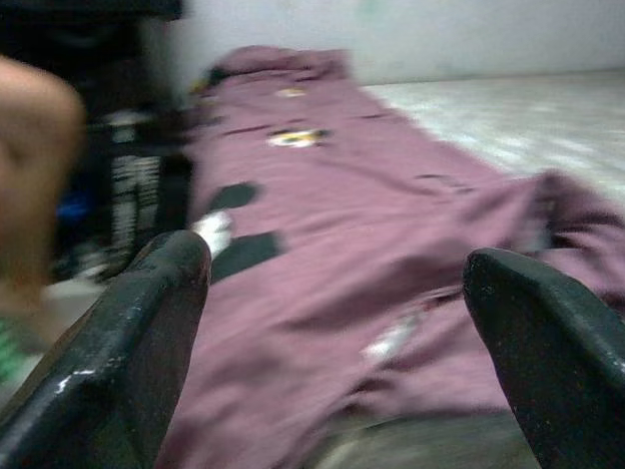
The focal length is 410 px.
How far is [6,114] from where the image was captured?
2.097ft

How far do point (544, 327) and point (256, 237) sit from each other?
0.398m

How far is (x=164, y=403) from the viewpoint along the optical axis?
0.245 feet

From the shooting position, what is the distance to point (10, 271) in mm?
818

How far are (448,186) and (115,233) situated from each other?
0.904 metres

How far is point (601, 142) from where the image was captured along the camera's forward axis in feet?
2.673

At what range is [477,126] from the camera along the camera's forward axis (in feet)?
3.105

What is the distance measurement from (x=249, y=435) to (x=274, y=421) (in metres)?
0.020

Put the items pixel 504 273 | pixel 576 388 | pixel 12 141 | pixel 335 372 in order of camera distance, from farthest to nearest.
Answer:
pixel 12 141
pixel 335 372
pixel 504 273
pixel 576 388

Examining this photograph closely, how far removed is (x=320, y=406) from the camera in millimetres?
258

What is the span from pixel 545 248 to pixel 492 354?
36.1cm

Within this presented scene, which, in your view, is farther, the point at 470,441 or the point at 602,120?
the point at 602,120

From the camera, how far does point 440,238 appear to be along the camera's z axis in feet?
1.069

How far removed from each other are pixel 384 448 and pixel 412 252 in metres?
0.140

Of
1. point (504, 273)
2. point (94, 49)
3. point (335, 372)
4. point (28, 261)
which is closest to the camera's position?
point (504, 273)

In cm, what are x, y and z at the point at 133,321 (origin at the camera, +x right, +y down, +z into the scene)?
(-2.7, 1.3, 6.2)

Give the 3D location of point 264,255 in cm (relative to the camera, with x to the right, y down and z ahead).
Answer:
(-4.9, 2.1, 41.7)

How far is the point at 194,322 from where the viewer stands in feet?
0.305

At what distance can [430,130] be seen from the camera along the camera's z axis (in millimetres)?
935

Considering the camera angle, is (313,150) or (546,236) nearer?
(546,236)

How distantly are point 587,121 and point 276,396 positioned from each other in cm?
103.4

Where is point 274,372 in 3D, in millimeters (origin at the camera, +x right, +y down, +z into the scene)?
(-26, 92, 274)

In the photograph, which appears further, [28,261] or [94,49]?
[94,49]
